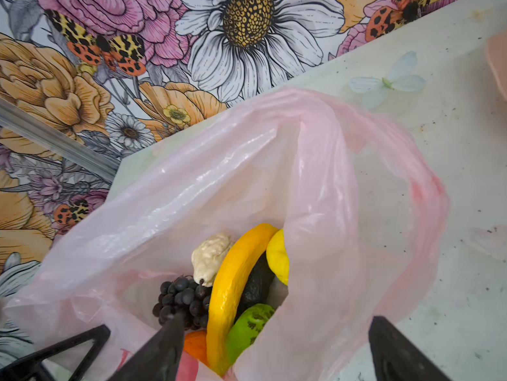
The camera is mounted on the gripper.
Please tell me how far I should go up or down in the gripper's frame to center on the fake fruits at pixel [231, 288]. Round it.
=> 0.08 meters down.
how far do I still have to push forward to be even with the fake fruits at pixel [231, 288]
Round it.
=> 0.10 meters.
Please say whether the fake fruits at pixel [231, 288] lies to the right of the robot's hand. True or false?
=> False.
